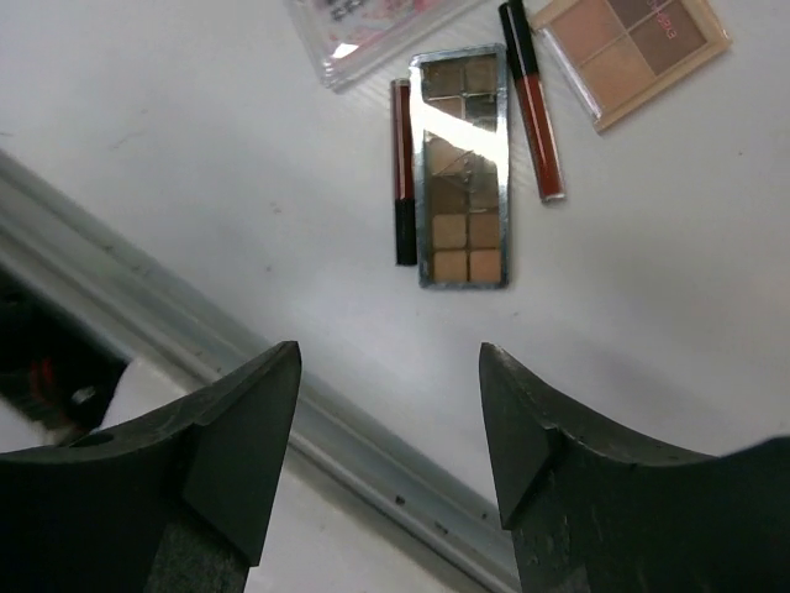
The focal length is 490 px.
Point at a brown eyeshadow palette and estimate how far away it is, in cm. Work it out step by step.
Location: (459, 87)
Opposite edges: (458, 51), (462, 288)
Span in the image = √((462 − 458)² + (288 − 51)²) = 237 px
Physical span ≈ 12.9 cm
Distance from the camera = focal length × physical span / span in the image = 490 × 12.9 / 237 = 26.7 cm
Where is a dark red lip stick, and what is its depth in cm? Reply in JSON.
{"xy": [522, 58], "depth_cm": 24.7}
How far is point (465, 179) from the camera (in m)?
0.269
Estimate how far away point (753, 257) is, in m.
0.239
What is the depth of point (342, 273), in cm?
30.4
